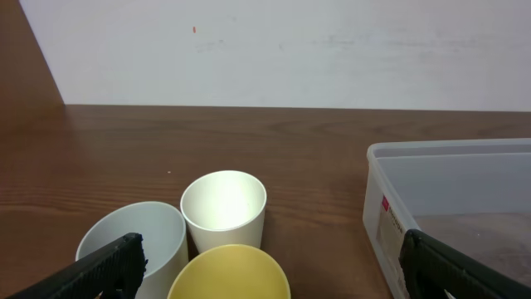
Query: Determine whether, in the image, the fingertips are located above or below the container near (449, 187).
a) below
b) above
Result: a
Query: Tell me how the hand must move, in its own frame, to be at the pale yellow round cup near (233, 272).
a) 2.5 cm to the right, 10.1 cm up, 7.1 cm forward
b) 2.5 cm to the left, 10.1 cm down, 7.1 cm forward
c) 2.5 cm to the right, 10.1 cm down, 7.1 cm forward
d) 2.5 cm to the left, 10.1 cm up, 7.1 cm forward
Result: b
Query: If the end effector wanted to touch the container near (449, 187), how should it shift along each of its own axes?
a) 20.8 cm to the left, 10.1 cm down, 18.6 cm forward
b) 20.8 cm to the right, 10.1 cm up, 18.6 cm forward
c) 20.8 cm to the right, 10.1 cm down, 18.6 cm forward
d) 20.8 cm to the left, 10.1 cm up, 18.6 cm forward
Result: c
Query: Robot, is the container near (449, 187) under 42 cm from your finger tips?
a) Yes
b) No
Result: a
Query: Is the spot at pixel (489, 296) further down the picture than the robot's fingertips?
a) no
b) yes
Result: b
